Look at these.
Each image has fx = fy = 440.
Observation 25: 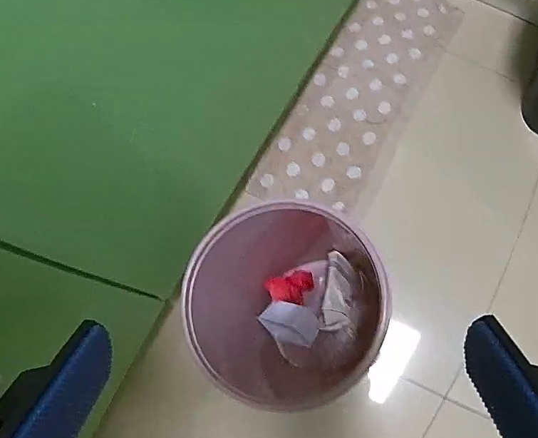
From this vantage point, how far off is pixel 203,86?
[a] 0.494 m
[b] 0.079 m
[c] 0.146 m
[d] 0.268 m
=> a
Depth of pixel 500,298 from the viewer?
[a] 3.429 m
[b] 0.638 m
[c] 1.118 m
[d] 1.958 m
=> b
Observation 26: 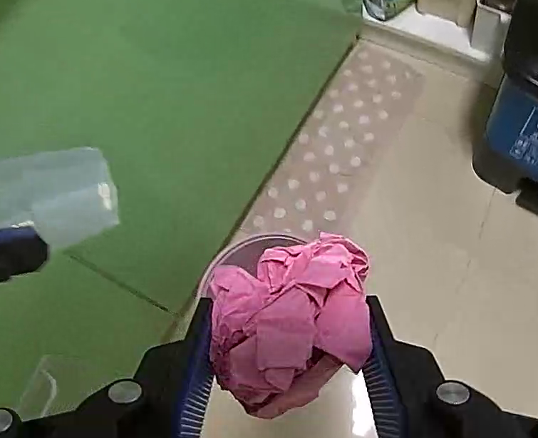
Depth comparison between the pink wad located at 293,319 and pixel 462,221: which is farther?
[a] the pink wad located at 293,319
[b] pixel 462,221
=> b
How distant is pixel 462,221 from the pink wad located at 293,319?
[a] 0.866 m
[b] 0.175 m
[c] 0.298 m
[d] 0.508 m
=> a
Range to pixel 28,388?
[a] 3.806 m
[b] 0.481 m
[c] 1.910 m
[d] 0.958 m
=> b
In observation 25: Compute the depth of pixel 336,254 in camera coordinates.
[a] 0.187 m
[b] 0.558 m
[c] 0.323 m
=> b
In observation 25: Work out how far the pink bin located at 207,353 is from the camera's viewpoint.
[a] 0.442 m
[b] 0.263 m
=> a
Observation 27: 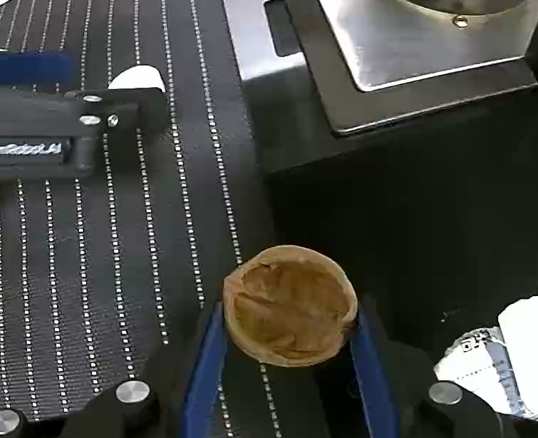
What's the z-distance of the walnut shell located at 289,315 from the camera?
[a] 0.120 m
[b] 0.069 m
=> a
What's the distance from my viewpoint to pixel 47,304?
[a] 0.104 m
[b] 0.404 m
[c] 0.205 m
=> c
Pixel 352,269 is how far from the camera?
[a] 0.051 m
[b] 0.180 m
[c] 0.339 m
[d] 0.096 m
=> b
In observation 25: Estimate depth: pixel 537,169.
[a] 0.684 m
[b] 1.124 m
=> a
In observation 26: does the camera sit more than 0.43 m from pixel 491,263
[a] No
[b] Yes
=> b
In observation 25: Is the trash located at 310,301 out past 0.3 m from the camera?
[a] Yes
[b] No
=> a
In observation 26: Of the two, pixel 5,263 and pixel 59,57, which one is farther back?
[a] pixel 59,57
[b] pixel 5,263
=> a
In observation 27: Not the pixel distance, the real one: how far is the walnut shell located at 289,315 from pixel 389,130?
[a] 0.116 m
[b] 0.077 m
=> a
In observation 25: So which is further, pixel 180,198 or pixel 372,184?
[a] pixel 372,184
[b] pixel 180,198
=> a
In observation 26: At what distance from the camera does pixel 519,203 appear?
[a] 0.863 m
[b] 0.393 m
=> a
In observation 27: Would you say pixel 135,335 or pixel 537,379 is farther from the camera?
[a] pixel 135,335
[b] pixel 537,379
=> a
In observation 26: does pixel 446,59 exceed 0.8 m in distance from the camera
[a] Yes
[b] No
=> a
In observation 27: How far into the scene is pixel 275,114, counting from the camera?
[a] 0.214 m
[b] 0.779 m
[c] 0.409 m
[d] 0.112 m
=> a
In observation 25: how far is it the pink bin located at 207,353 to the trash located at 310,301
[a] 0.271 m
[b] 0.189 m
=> b
